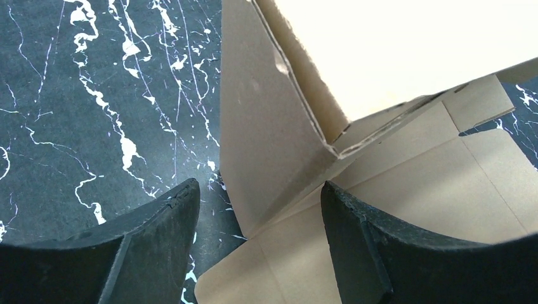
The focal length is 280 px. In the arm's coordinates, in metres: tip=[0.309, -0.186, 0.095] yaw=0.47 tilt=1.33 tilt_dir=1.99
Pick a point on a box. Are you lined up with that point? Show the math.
Box: at (339, 68)
Spot straight below the gripper: (259, 187)
Offset right in the picture ≈ -0.001 m
Offset up in the picture ≈ -0.005 m (measured in the arm's xy plane; from this camera angle, the point appears above the landing spot)
Picture right, in the arm's axes = (cos(yaw), sin(yaw)) = (cos(0.47), sin(0.47)) = (0.892, 0.453)
Picture up, in the arm's axes = (-sin(yaw), cos(yaw)) = (-0.453, 0.892)
Move = offset right × picture right + offset up × picture up = -0.001 × (0.892, 0.453) + (-0.005) × (-0.453, 0.892) = (0.001, -0.005) m
Goal = tip + move = (0.309, -0.186) + (0.001, -0.005) = (0.310, -0.191) m
Length of the move = √(0.001² + (-0.005)²) = 0.005 m
Lined up (within 0.02 m)? 0.005 < 0.02, so yes
